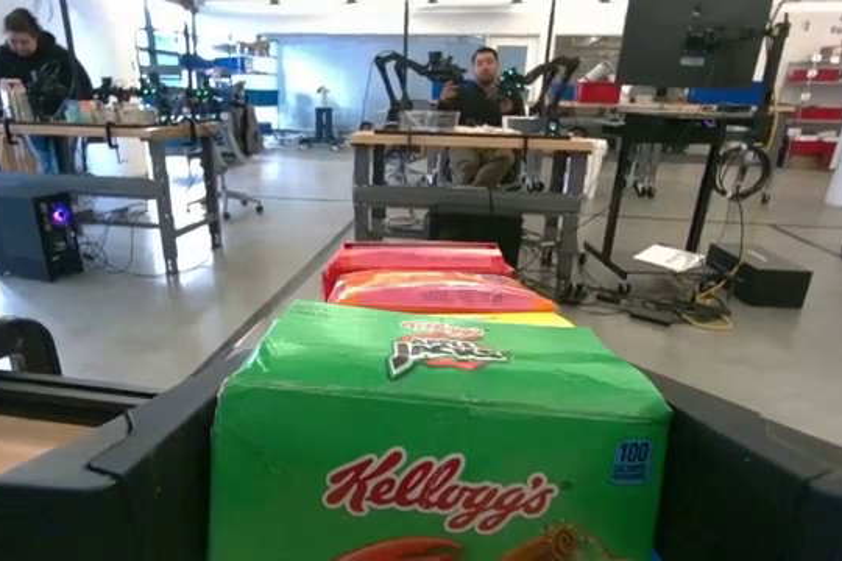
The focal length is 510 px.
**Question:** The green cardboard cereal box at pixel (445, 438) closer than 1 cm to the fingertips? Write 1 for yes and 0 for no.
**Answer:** 0

